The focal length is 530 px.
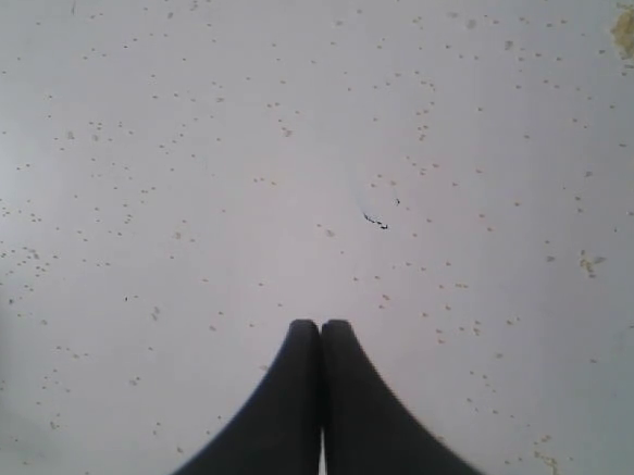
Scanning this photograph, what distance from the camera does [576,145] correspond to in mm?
267

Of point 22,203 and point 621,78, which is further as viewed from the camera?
point 22,203

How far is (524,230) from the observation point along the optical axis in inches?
10.72

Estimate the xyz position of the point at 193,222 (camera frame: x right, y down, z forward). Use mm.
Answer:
(-77, -9, 330)

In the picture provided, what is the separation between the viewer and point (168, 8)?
0.346 m

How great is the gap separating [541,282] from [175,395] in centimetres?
21.7

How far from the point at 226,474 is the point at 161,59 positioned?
0.327m

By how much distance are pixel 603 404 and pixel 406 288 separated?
10.5 centimetres

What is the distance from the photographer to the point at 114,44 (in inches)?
14.03

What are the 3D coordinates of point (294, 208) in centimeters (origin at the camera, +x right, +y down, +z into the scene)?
(-1.3, -1.7, 31.0)

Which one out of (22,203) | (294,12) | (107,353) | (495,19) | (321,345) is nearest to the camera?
(321,345)

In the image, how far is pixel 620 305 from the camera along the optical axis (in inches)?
10.15

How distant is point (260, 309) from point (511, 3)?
21.6cm

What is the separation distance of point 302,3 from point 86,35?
0.157 metres

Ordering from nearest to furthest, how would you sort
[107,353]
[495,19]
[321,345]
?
[321,345], [495,19], [107,353]

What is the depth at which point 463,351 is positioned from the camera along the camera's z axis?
278mm

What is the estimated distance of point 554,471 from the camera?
0.263 meters

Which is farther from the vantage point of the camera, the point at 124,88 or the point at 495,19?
the point at 124,88

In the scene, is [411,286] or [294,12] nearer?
[411,286]

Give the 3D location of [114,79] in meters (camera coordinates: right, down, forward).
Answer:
(-0.135, -0.105, 0.355)

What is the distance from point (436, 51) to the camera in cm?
29.1

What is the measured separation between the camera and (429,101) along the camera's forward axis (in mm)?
291
